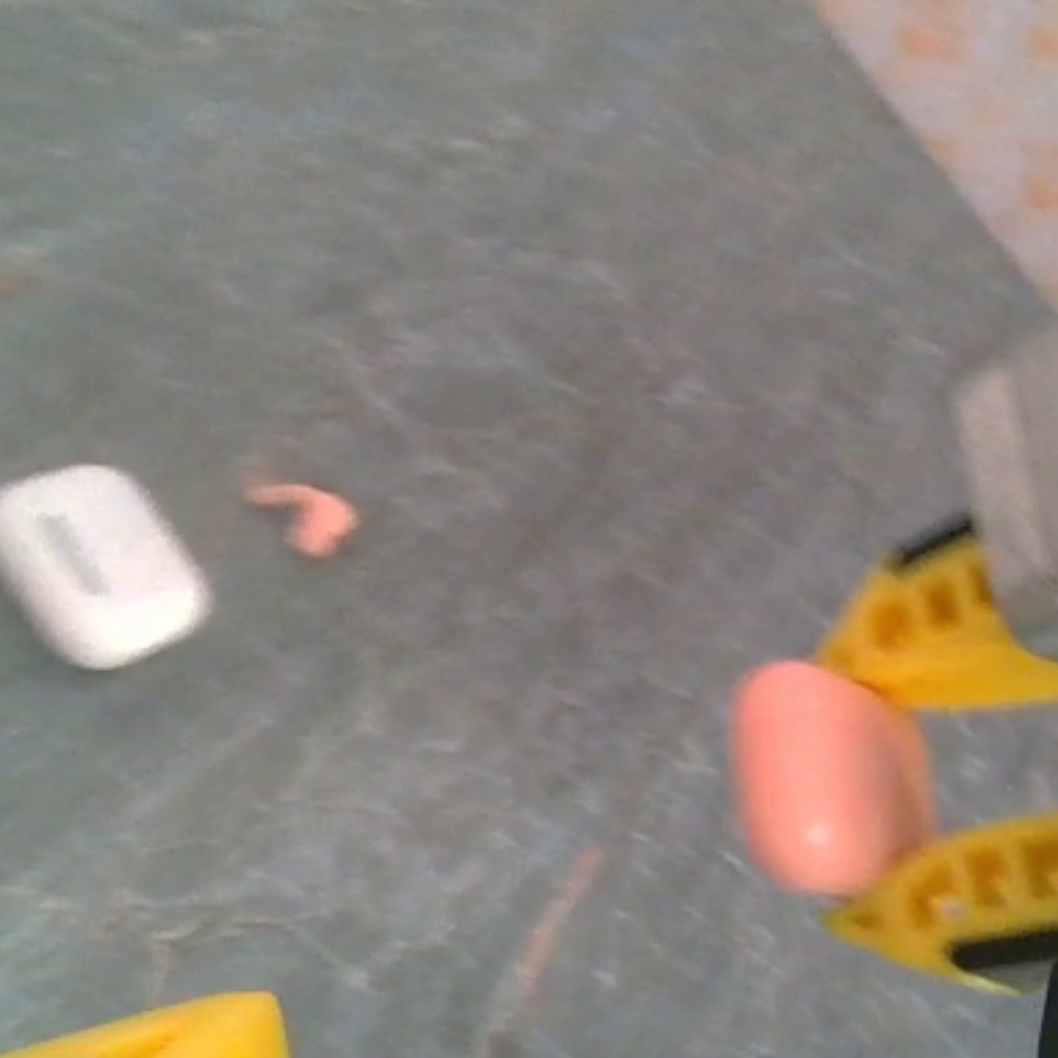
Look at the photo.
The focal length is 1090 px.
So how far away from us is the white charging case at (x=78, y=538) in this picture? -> 30.0 centimeters.
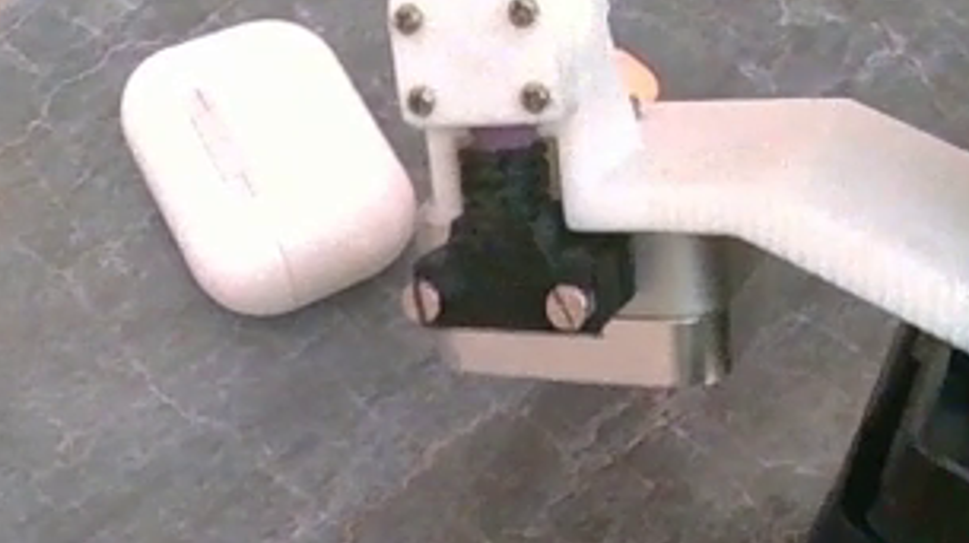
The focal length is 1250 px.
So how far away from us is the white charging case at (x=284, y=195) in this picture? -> 22.6 centimeters.
